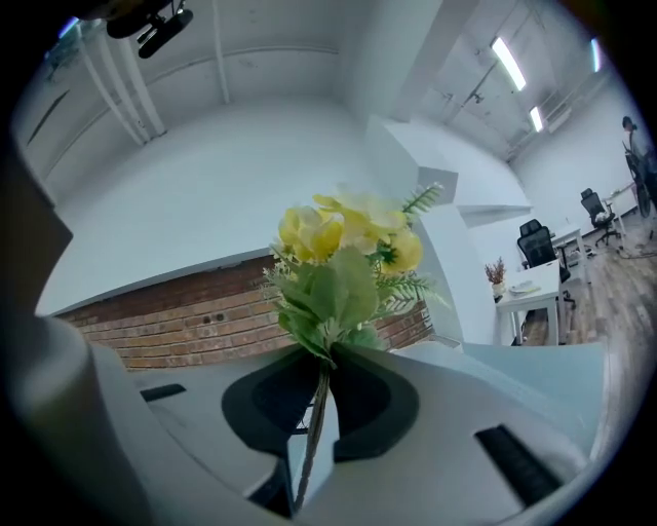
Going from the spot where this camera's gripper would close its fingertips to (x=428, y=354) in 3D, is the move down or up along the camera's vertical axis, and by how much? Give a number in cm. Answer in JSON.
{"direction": "down", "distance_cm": 14.0}

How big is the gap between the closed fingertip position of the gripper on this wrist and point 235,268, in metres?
0.702

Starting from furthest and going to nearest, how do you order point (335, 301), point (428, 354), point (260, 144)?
point (260, 144), point (428, 354), point (335, 301)

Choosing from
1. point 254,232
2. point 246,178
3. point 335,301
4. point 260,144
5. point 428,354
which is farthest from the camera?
point 260,144

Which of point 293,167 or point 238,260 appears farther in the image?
point 293,167

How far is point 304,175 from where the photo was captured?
732 mm

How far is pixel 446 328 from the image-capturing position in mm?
664

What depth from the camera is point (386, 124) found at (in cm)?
71.7

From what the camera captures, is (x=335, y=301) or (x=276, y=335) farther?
(x=276, y=335)

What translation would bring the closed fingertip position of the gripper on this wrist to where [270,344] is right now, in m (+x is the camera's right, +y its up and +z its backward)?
(-0.239, -0.302, -0.493)

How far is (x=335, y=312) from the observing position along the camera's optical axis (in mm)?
90

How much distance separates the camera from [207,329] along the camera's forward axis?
563 millimetres

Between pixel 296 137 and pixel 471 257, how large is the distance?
1304 millimetres

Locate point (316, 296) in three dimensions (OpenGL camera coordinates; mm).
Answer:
(-7, -20, -92)

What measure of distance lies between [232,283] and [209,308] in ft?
0.531

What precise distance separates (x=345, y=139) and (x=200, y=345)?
1.461 m

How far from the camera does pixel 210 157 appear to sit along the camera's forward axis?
0.679 m

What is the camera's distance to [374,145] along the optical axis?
841 millimetres

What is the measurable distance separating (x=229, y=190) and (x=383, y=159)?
2.885 ft

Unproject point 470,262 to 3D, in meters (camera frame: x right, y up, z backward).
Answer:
(0.815, 0.000, -0.695)

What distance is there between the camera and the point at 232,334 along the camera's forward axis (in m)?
0.581

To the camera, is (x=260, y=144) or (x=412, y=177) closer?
(x=412, y=177)

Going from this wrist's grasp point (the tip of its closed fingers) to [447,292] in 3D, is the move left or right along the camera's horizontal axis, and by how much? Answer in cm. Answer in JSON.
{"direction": "right", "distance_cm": 59.8}

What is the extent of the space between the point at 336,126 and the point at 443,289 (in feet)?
4.241

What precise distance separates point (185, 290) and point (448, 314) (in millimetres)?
1310

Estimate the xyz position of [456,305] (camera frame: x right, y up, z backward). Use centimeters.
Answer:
(62.3, -20.9, -60.7)

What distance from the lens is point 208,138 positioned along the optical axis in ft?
2.385
